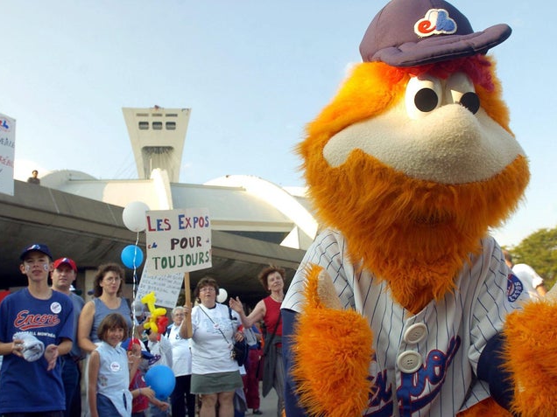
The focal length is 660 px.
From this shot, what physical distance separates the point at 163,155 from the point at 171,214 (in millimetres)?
64752

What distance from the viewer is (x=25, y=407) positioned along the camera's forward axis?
427cm

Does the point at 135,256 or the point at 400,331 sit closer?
the point at 400,331

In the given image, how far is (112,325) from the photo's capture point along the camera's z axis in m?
5.41

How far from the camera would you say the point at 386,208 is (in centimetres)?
209

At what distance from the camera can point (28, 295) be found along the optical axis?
179 inches

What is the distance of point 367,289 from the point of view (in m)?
2.28

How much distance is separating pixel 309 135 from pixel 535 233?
24.6m

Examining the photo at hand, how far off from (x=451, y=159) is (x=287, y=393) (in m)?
0.95

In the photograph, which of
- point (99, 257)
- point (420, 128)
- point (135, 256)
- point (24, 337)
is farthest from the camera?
point (99, 257)

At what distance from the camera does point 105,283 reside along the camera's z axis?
5.90 meters

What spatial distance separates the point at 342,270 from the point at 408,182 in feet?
1.44

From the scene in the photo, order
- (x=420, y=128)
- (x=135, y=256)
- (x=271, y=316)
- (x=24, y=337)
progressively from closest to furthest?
1. (x=420, y=128)
2. (x=24, y=337)
3. (x=271, y=316)
4. (x=135, y=256)

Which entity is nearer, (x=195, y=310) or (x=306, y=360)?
(x=306, y=360)

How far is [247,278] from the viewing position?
62.9 feet

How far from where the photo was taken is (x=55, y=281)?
558 centimetres

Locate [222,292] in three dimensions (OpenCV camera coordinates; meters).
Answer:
(-1.20, 1.79, 14.00)

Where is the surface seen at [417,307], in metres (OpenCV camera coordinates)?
(0.47, 0.34, 2.23)

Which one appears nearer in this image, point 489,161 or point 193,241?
point 489,161

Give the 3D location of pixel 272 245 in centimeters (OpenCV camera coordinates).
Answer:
(-17, 111, 1977)

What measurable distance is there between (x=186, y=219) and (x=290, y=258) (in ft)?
43.2

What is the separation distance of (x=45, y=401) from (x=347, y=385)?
2980 mm

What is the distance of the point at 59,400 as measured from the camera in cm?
444
